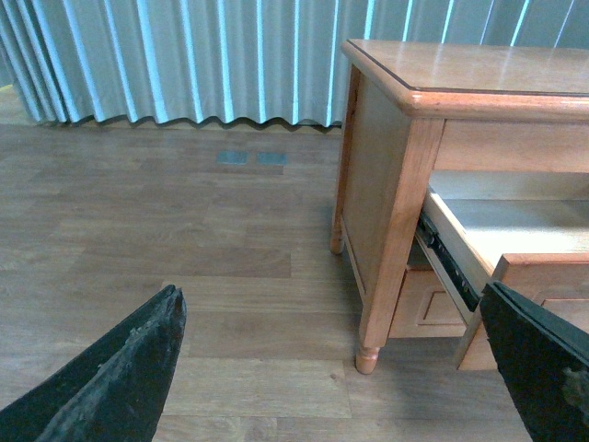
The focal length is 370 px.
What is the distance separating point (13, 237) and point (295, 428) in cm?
93.2

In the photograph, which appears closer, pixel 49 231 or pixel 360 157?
pixel 360 157

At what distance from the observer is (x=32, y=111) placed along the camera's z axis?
1736 millimetres

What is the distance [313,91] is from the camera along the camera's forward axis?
5.847ft

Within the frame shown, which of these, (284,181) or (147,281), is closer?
(147,281)

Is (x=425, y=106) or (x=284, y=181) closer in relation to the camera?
(x=425, y=106)

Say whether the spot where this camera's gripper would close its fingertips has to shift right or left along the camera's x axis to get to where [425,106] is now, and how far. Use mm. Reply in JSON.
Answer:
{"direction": "right", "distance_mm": 123}

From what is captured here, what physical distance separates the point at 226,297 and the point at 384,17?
1.415m

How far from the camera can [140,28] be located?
1535 millimetres

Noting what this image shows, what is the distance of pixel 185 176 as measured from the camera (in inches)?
53.40

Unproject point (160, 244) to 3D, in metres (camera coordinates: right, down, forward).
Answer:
(-0.363, 0.049, 0.996)

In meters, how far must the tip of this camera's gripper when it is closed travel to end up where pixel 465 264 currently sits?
0.319

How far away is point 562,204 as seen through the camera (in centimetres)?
60.5

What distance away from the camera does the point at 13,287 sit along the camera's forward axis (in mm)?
844

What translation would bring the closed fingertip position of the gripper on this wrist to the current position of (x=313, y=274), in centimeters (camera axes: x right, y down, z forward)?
(3.7, 10.1, 81.0)

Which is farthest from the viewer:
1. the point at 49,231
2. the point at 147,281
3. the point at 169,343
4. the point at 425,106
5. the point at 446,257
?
the point at 49,231

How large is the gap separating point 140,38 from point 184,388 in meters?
1.507

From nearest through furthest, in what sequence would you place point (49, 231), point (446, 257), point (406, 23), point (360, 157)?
point (446, 257) → point (360, 157) → point (49, 231) → point (406, 23)

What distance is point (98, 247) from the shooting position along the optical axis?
981 millimetres

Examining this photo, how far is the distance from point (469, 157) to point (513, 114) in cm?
6.2

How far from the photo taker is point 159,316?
0.271 ft

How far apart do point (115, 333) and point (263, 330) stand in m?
0.712

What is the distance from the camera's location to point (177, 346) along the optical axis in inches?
3.68

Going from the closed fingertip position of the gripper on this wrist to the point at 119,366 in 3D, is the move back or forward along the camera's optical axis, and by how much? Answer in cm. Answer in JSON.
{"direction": "back", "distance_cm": 3.4}

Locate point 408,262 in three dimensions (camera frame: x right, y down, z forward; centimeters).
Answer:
(16.2, 5.2, 52.1)

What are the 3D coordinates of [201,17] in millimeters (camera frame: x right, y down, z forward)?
(-396, -885, 1548)

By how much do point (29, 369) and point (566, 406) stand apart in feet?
2.740
